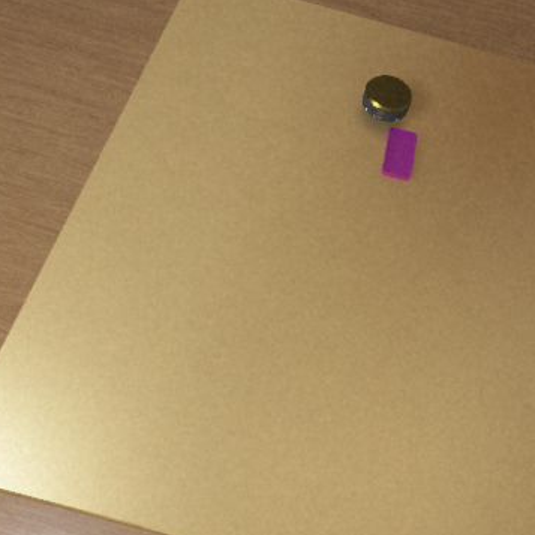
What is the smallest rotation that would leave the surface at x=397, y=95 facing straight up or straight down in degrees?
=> 0
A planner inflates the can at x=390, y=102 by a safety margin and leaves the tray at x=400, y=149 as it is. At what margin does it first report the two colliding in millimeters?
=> 16
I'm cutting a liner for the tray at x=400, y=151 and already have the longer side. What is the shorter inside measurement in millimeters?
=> 46
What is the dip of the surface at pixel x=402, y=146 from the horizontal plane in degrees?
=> 0
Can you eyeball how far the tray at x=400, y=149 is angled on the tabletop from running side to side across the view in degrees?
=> 77
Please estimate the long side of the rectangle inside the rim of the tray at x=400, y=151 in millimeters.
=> 96
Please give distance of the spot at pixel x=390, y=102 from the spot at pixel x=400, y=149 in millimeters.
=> 83
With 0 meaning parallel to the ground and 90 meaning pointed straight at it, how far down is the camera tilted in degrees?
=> 62
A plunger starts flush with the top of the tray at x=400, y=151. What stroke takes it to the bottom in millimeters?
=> 8
